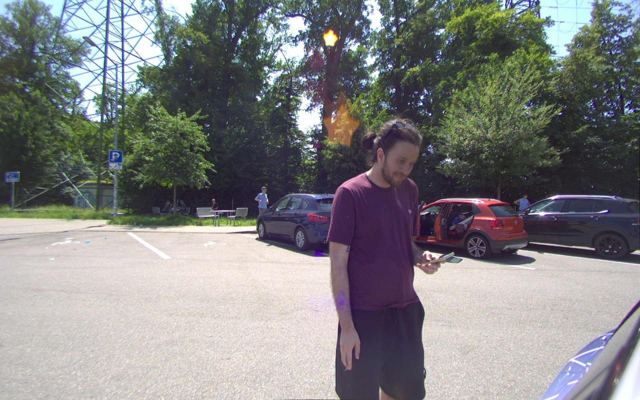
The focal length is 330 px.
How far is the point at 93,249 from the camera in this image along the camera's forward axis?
911cm

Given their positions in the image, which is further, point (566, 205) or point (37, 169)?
point (37, 169)

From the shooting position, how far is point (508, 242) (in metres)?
7.89

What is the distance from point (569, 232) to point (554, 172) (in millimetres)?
14239

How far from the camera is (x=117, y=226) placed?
1545 cm

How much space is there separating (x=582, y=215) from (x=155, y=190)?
29.8m

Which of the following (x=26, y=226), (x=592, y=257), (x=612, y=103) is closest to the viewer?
(x=592, y=257)

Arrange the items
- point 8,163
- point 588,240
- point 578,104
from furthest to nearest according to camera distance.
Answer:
point 8,163
point 578,104
point 588,240

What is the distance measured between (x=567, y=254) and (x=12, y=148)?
36426mm

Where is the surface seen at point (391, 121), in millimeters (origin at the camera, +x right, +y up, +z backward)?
(344, 329, -1507)

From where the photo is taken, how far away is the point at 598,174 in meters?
20.6

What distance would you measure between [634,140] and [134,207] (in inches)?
1471

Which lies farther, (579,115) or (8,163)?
(8,163)

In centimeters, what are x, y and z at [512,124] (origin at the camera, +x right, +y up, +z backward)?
(1030, 363, -1731)

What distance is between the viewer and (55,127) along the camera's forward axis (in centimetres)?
3983

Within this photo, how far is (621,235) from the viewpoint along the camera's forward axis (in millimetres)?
8265

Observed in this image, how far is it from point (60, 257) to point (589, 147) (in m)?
24.8

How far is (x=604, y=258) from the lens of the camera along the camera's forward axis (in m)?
8.24

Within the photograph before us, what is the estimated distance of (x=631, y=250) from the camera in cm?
813

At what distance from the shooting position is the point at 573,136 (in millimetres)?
19950

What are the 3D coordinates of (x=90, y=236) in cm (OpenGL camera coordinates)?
(-818, -141, -1203)

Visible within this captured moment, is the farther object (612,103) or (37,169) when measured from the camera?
(37,169)

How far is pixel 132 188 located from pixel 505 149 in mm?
28903
